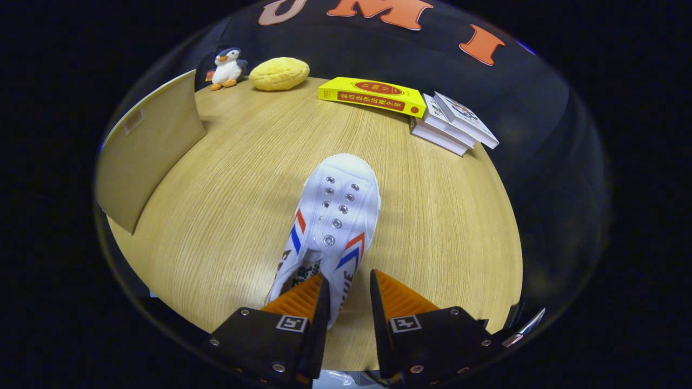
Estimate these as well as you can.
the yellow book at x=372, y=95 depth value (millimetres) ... 325
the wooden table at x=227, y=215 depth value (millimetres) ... 178
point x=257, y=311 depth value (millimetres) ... 70
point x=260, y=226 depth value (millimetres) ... 182
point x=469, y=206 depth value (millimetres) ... 264
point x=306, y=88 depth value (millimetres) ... 404
